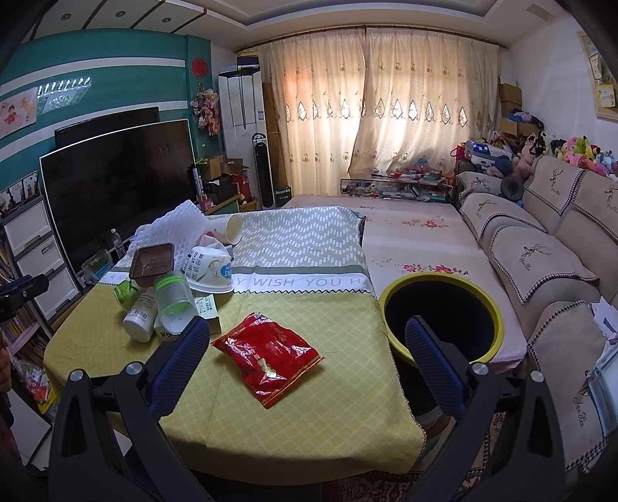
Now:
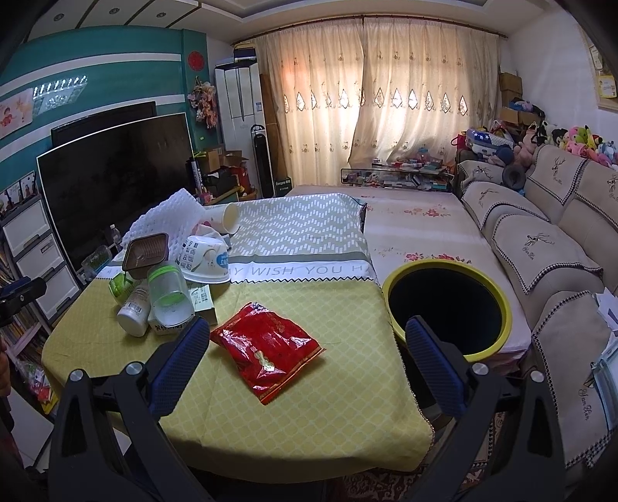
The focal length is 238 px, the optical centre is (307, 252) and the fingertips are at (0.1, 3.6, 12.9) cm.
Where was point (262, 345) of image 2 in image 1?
[265, 353]
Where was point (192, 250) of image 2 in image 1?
[198, 260]
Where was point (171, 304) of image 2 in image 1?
[177, 312]
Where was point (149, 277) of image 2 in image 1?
[156, 286]
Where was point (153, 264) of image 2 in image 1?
[159, 274]
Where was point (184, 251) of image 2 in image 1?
[189, 261]
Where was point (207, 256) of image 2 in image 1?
[212, 267]
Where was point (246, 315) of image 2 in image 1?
[250, 324]
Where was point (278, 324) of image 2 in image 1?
[280, 334]
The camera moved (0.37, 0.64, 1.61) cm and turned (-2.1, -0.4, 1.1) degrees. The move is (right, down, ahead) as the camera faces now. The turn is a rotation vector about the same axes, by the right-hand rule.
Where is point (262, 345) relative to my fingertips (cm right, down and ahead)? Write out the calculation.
Match in image 1: (265, 353)
Lens distortion: small
With the camera's turn undone = (265, 353) rotated by (2.1, 0.4, -1.1) degrees = (269, 344)
Shift in x = 269 − 262 = 7 px, too small to triangulate
Depth by eye ≈ 22.1 cm
Right of the camera ≈ -4.4 cm
Down from the camera ≈ 9.3 cm
Offset = (right, down, depth) − fingertips = (-4.4, 9.3, 22.1) − (0.1, 3.6, 12.9) = (-4.5, 5.7, 9.2) cm
Is that point where the fingertips would close? no
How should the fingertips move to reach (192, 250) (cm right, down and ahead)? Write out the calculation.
Match in image 1: (198, 260)
Lens distortion: small
With the camera's turn undone = (198, 260) rotated by (2.1, 0.4, -1.1) degrees = (200, 253)
Shift in x = 200 − 192 = 8 px, too small to triangulate
Depth by eye ≈ 30.0 cm
Right of the camera ≈ -15.6 cm
Down from the camera ≈ -0.4 cm
Offset = (right, down, depth) − fingertips = (-15.6, -0.4, 30.0) − (0.1, 3.6, 12.9) = (-15.7, -4.0, 17.1) cm
Is that point where the fingertips would close? no
